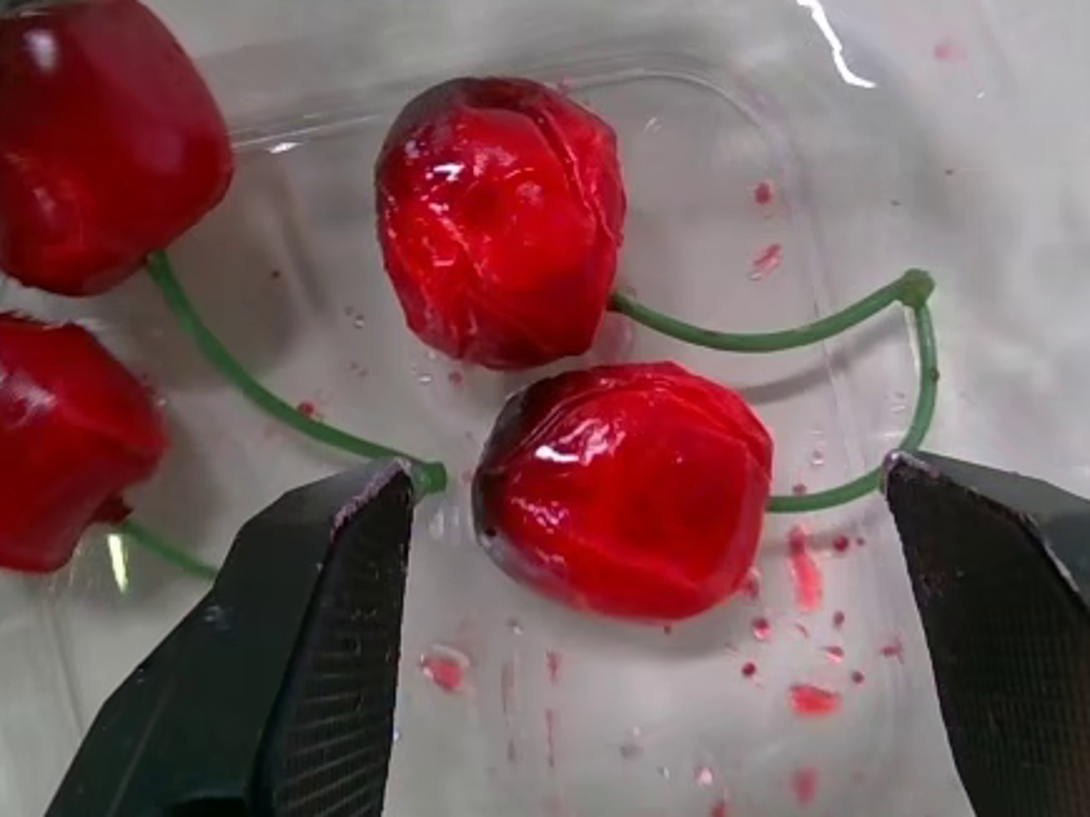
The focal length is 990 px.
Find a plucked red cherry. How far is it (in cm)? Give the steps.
Pixel: (499, 191)
Edges: (501, 78), (501, 367)
Size in the image = 367 - 78 = 289 px
Physical size: about 3.2 cm
Depth = focal length * physical size / size in the image = 990 * 3.2 / 289 = 11.0 cm
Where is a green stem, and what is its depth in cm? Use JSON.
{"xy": [144, 537], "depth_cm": 11.9}
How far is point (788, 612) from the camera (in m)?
0.127
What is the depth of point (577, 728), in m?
0.126
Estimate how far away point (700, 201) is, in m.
0.129
